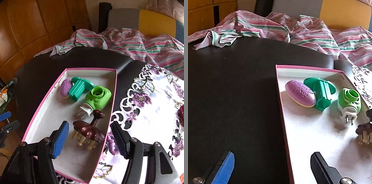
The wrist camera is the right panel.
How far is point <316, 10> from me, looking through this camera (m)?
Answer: 0.875 m
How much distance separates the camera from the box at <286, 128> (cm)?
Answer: 18.8 cm
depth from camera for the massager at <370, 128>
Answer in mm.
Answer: 190 mm
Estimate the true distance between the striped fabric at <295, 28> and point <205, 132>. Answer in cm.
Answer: 72.1 cm
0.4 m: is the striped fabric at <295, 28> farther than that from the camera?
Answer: Yes
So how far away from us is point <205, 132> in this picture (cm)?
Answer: 20.2 cm
